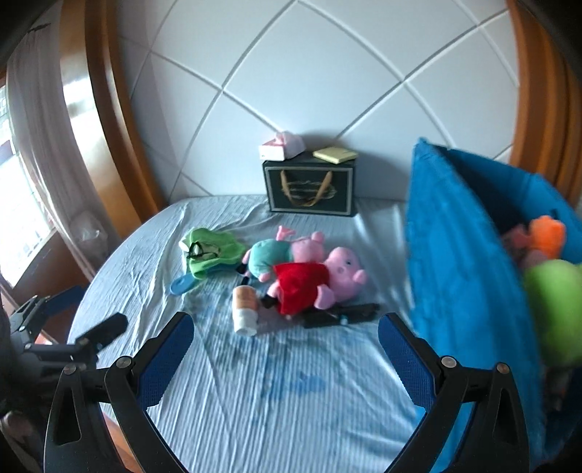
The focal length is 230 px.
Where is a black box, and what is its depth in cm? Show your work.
Position in the image: (306, 176)
Opposite edges: (265, 179), (354, 185)
Size in pixels = sqrt((354 - 265)^2 + (185 - 179)^2) = 89 px
Physical size: about 26.4 cm
Depth = focal length * physical size / size in pixels = 230 * 26.4 / 89 = 68.2 cm
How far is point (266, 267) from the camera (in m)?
0.48
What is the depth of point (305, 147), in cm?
69.1
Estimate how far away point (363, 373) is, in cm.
35.1
